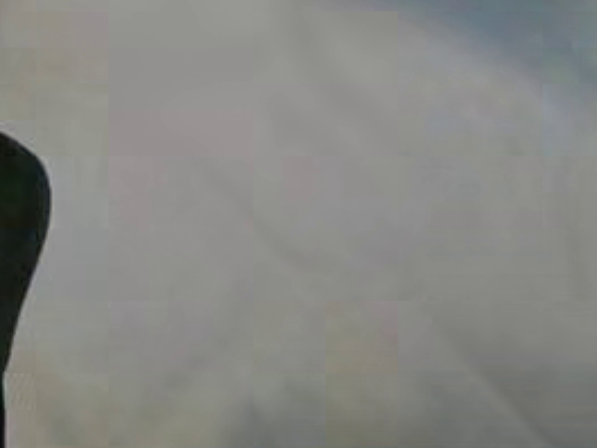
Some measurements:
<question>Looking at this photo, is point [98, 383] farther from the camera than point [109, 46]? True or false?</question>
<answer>False.</answer>
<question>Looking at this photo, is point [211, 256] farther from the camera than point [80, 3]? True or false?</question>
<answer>False.</answer>
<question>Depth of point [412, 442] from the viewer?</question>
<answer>29.1 cm.</answer>
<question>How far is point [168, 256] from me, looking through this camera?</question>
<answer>30.3 cm.</answer>
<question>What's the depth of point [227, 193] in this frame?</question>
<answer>31.1 cm.</answer>
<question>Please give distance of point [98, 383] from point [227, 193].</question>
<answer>7.3 cm.</answer>
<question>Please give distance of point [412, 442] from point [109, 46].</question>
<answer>18.3 cm.</answer>
